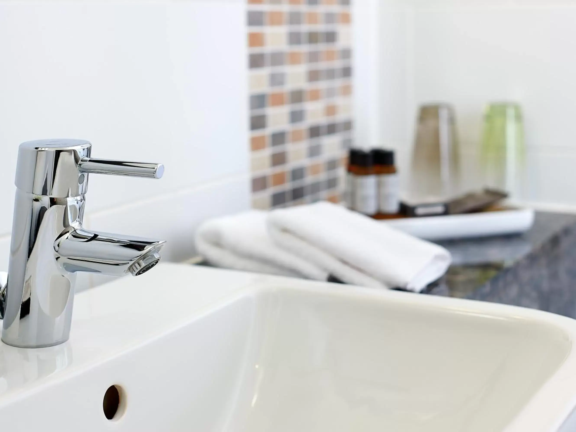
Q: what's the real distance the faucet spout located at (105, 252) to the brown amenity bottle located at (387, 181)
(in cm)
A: approx. 50.8 centimeters
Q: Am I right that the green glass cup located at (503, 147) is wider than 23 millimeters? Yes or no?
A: yes
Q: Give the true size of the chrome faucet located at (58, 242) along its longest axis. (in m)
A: approx. 0.159 meters
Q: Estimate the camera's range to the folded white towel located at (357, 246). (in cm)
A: approx. 105.7 centimeters
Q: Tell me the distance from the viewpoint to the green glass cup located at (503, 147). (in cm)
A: approx. 143.6 centimeters
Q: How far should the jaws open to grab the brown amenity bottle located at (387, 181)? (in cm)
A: approx. 2.3 centimeters
